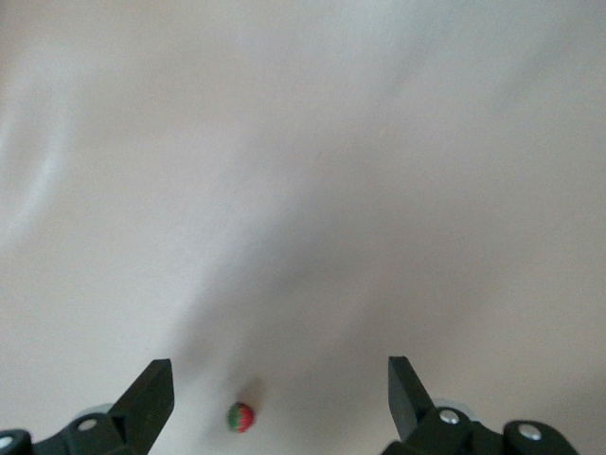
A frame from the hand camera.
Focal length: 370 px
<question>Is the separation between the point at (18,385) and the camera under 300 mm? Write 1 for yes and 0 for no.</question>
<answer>0</answer>
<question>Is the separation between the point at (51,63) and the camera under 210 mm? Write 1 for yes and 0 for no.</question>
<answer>0</answer>
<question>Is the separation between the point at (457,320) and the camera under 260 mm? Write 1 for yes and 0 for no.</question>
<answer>0</answer>
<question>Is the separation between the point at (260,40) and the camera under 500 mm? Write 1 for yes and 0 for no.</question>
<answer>1</answer>
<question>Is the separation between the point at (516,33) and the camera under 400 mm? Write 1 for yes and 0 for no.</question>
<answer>1</answer>
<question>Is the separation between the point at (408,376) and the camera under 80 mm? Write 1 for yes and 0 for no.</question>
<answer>0</answer>
